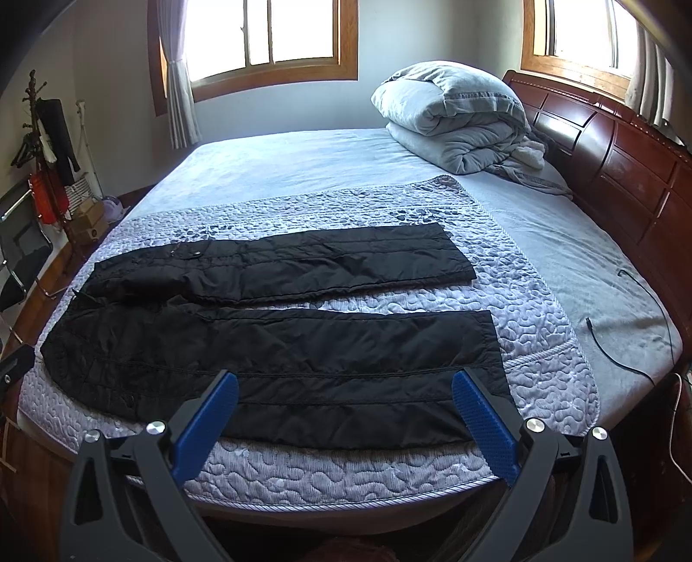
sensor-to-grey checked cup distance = no grey checked cup in view
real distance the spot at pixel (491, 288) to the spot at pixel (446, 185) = 18.5 inches
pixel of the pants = (302, 368)
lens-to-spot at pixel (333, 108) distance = 67.2 inches
